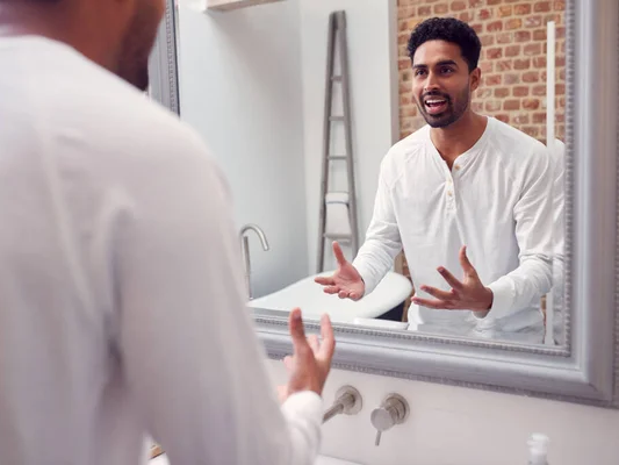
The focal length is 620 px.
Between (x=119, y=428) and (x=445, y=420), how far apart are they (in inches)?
29.4

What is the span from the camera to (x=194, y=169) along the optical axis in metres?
0.49

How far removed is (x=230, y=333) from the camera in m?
0.51

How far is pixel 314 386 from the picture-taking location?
68 cm

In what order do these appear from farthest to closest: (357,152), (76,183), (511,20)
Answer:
(357,152)
(511,20)
(76,183)

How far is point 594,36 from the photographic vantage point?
92 centimetres

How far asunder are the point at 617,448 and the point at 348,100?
781 millimetres

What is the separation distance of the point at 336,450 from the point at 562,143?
0.75 meters

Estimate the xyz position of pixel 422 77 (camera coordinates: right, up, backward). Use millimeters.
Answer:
(208, 286, -1139)

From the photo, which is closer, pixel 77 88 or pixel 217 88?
pixel 77 88

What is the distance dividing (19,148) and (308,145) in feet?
2.85

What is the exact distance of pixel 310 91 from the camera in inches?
50.3

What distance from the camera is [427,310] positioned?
1.16m

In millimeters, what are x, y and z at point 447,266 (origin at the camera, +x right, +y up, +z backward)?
(257, -64, -1148)

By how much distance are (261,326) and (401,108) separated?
55 cm

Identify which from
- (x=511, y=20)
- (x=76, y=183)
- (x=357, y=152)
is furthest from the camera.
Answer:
(x=357, y=152)

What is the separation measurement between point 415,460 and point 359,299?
33 centimetres

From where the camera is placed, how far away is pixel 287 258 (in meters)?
1.34

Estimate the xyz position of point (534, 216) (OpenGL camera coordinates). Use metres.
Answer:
(0.39, 0.03, -1.06)

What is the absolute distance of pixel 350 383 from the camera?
48.8 inches

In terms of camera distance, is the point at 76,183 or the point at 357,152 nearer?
the point at 76,183

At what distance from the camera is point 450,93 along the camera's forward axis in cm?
112
